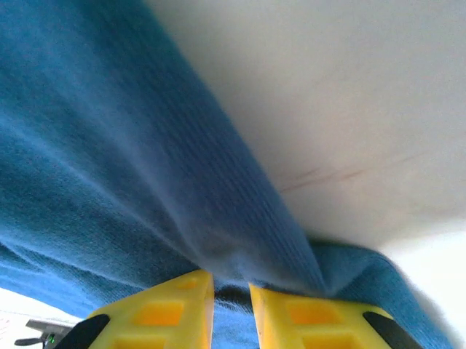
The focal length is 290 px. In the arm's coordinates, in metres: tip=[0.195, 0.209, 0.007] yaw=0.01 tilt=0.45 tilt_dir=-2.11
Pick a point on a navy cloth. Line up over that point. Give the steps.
Navy cloth: pixel (133, 188)
Going straight down, the gripper lands at: (234, 283)
Gap right in the image: about -0.029 m
Gap up in the image: about 0.034 m
Image right, in the arm's axes = (cos(yaw), sin(yaw)) = (cos(0.01), sin(0.01)) = (1.000, 0.010)
Image up, in the arm's axes = (-sin(yaw), cos(yaw)) = (-0.010, 1.000)
Move = gap right * image right + gap up * image up = -0.029 * (1.000, 0.010) + 0.034 * (-0.010, 1.000) = (-0.029, 0.034) m
Goal = tip + move = (0.195, 0.209) + (-0.029, 0.034) = (0.166, 0.243) m
Length of the move = sqrt((-0.029)^2 + 0.034^2) = 0.045 m
Lined up before the move (within 0.02 m)? 0.045 >= 0.02, so no
